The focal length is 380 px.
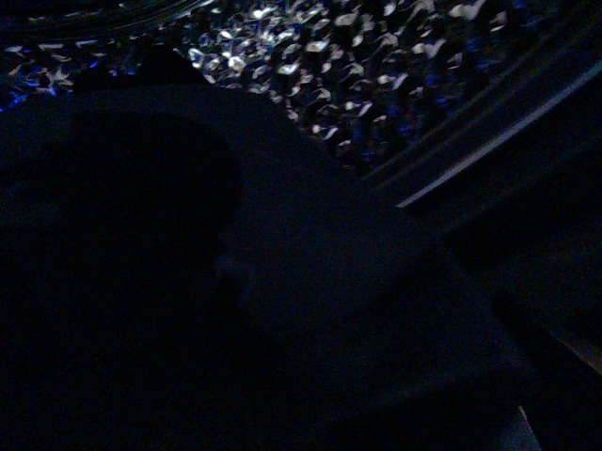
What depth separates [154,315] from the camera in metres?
0.090

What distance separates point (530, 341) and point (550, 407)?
14 mm

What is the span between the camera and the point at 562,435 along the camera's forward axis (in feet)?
0.253

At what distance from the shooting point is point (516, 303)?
93 millimetres

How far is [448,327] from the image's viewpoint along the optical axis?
86 mm

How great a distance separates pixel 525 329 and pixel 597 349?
0.59 inches

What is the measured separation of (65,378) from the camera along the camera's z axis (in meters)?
0.067

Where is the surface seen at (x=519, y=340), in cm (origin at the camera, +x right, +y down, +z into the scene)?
(5.3, 2.6, 9.0)

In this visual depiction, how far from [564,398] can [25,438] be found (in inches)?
3.85

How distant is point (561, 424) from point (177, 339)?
0.088 m

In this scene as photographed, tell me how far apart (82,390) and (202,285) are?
43 mm

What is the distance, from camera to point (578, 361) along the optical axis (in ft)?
0.240

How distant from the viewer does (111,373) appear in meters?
0.071

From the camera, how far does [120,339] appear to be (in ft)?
0.260

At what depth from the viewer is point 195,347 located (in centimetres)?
9.6

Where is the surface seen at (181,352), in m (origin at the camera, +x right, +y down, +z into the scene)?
(-0.030, 0.031, 0.094)

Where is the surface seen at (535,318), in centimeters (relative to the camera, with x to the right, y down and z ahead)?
(5.5, 2.1, 8.7)
